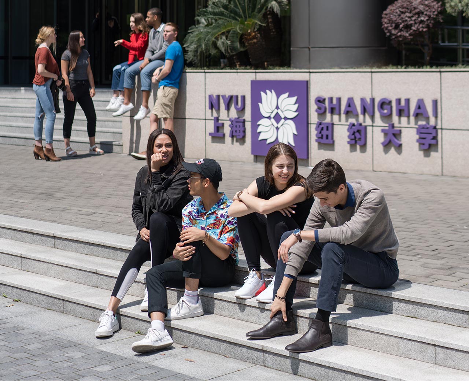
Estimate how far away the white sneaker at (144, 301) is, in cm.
541.4
